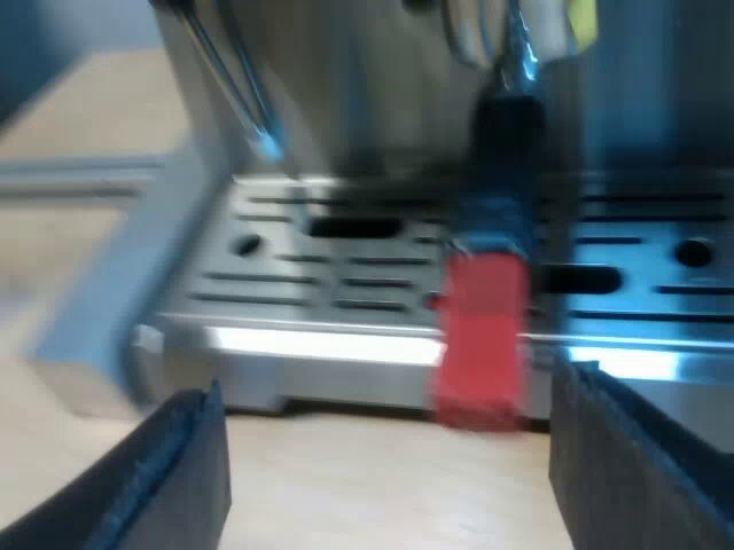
Q: Find the depth of the holder at (481, 334). A rough figure will do.
A: The depth of the holder at (481, 334) is 175 mm.
Q: Can you tell how far point (618, 338) is from the camera? A rough figure will do.
A: The z-distance from the camera to point (618, 338) is 278 mm.
Q: Tell me: point (673, 492) or point (414, 64), which is nearer the camera?
A: Of point (673, 492) and point (414, 64), the one in front from the camera's view is point (673, 492).
